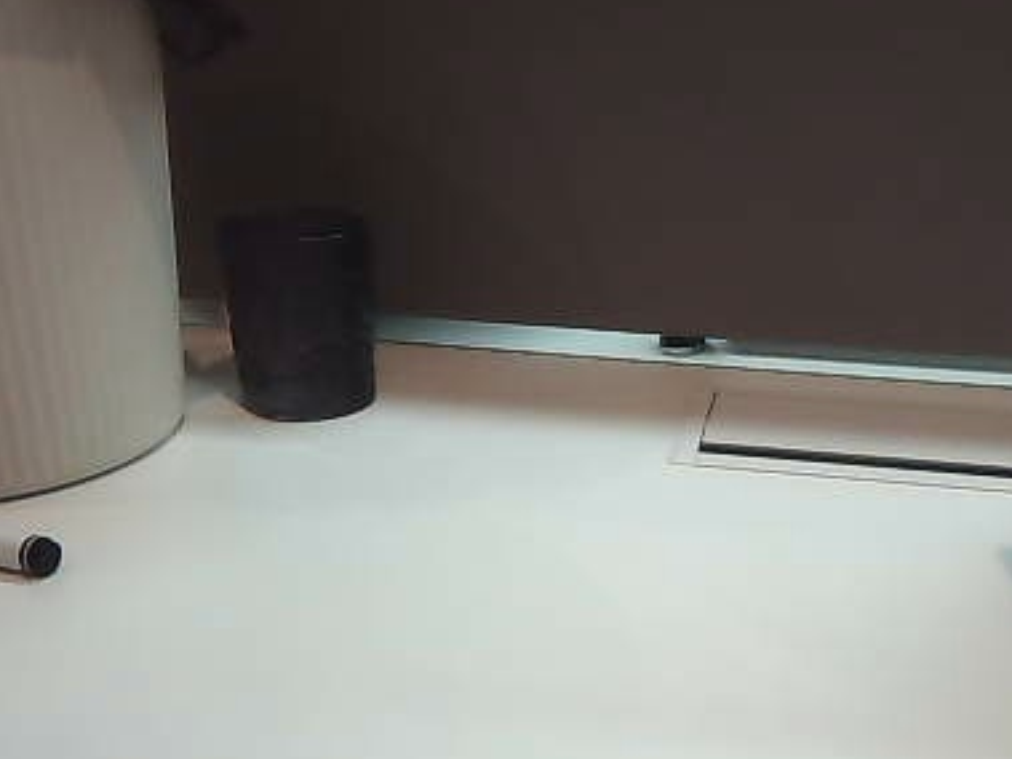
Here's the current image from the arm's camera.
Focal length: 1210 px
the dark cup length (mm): 109
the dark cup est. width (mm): 73
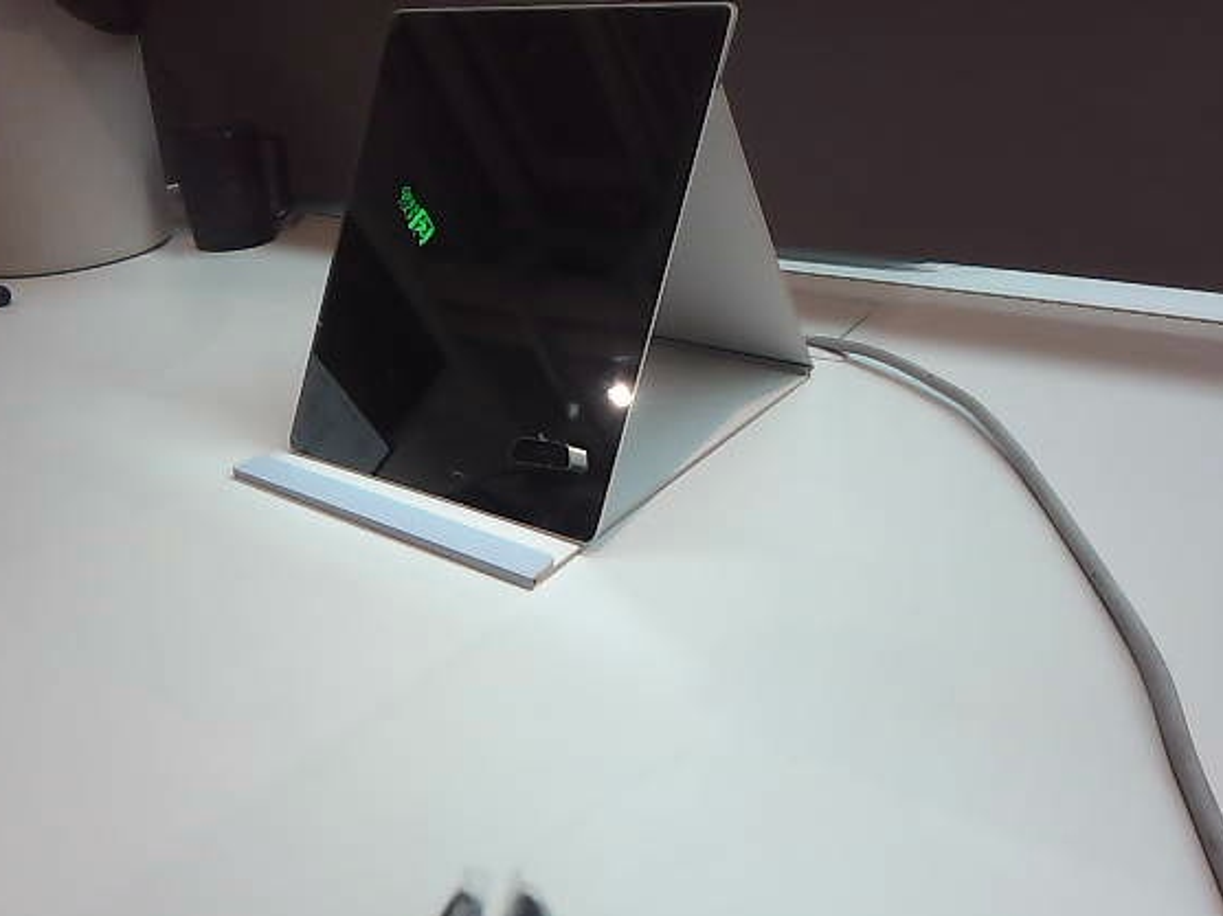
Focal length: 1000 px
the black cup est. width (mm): 90
